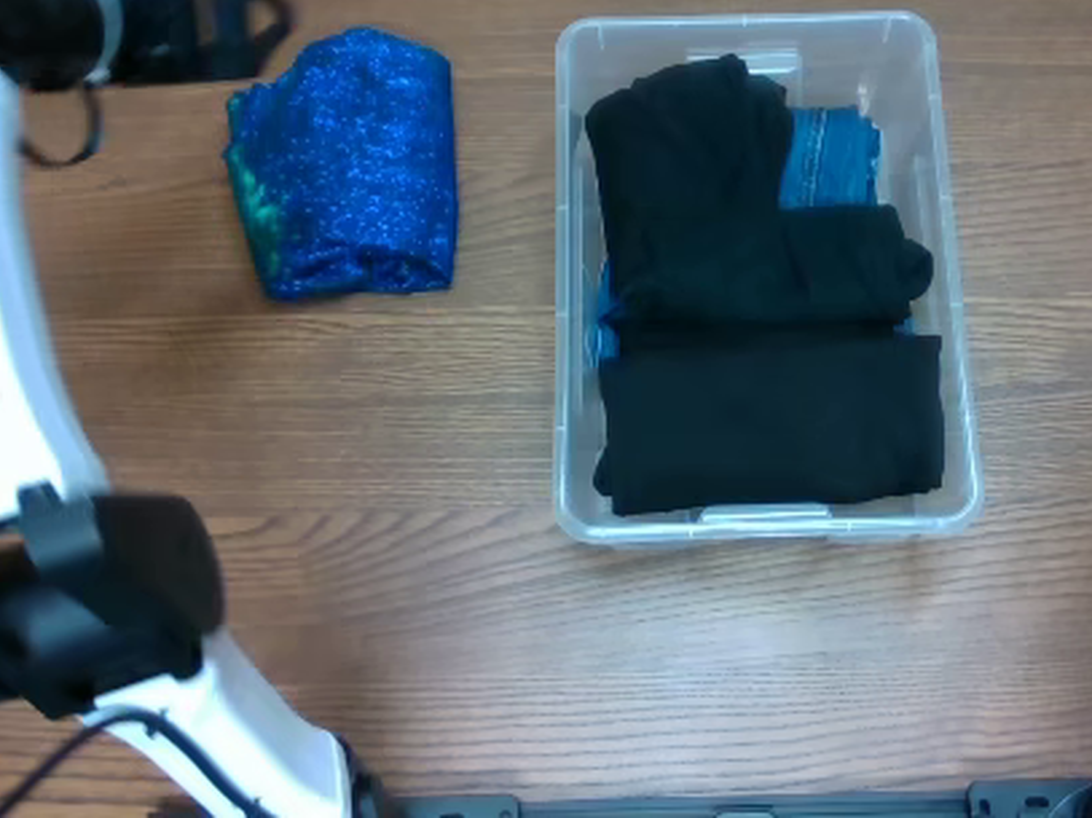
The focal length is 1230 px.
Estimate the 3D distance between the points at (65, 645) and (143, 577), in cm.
6.5
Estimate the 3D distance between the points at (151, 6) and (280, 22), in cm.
8.4
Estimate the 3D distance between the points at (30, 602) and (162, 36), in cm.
29.0
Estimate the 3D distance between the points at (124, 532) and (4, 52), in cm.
21.2
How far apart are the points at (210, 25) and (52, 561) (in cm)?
31.6
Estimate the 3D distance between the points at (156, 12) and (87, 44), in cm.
4.1
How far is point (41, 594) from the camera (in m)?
0.478
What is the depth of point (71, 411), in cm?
47.4
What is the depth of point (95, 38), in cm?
59.1
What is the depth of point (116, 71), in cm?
62.1
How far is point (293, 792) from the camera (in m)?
0.623
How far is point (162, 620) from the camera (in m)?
0.474
